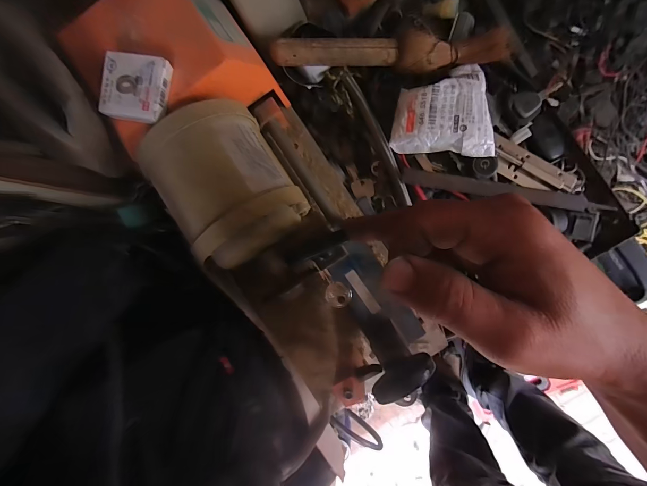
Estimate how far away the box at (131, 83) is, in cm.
23.9
